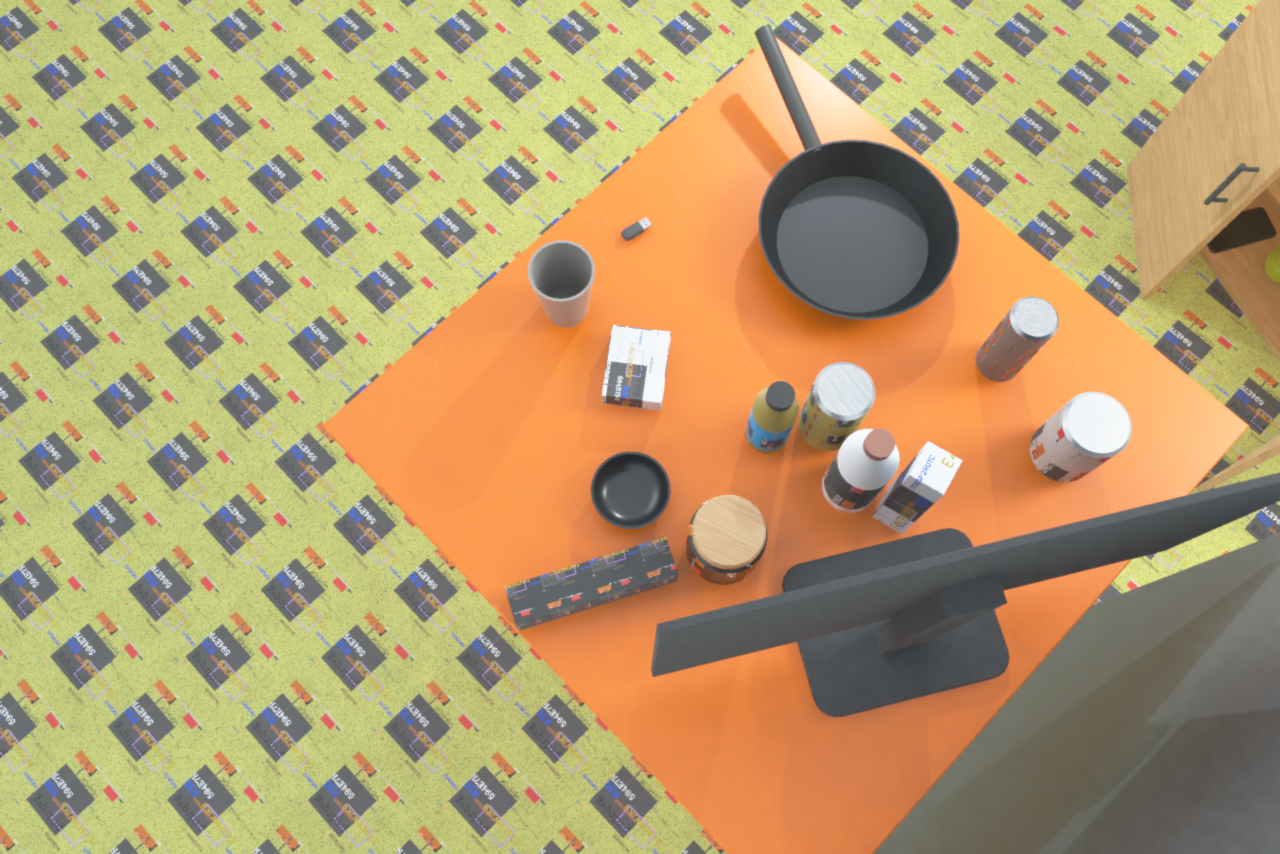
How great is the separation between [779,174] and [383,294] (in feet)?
3.727

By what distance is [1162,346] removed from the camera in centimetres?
220.8

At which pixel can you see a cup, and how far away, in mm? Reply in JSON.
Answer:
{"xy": [562, 280], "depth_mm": 1315}

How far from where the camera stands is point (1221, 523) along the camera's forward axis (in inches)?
39.84

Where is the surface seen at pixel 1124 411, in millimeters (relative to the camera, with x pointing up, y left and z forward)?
(17, -517, 1174)

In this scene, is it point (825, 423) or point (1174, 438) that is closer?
point (825, 423)

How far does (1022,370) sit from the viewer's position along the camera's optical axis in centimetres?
130.6

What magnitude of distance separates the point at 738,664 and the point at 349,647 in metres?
1.051

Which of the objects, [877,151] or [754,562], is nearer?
[754,562]

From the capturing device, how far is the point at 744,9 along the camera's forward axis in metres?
2.452

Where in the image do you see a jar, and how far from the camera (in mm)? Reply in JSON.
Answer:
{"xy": [726, 539], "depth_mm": 1146}

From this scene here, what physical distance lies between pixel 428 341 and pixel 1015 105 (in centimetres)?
161.7

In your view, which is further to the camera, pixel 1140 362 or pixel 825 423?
pixel 1140 362

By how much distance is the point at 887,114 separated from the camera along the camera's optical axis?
2.371 m

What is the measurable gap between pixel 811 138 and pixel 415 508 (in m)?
0.651

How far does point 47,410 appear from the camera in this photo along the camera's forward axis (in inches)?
84.99

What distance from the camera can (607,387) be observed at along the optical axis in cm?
126.7

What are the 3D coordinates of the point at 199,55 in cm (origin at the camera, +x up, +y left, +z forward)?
(81.3, 96.4, 241.1)

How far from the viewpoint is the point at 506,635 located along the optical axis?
2.028 meters
